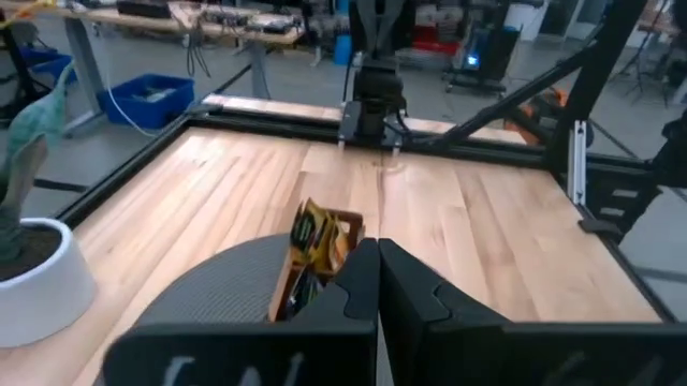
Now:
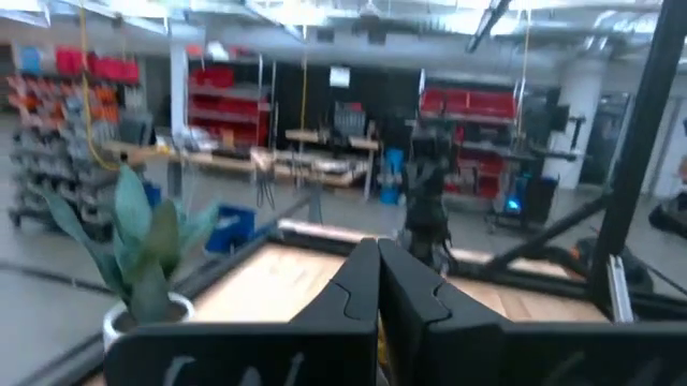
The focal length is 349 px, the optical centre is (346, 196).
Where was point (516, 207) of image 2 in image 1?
[475, 63]
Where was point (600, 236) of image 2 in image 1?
[570, 99]
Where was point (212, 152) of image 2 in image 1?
[118, 6]
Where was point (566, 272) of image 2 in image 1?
[523, 138]
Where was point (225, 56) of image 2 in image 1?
out of view
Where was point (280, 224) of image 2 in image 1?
[205, 102]
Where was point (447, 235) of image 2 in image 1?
[401, 104]
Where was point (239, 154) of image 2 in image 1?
[156, 9]
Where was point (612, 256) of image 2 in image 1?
[577, 122]
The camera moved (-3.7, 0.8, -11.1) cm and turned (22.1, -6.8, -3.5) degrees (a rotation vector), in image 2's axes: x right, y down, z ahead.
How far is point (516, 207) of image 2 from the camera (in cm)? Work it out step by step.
In image 1: (475, 63)
Lens distortion: small
Without the rotation = (475, 63) rotated by (-22.1, 6.8, 3.5) degrees = (519, 210)
Shift in x = 519 - 516 = 3 px, too small to triangulate
Depth ≈ 397.8 cm
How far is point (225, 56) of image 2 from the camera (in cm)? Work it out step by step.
In image 1: out of view, so can't triangulate
Depth ≈ 486.7 cm
